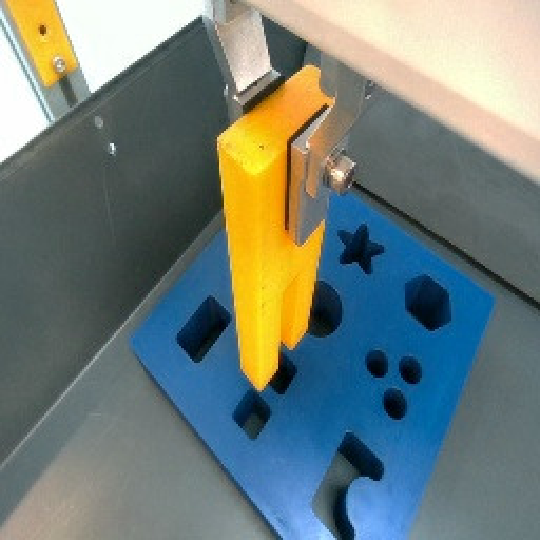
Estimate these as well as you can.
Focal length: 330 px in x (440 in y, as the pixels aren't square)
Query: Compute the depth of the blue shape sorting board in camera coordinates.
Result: 251 millimeters
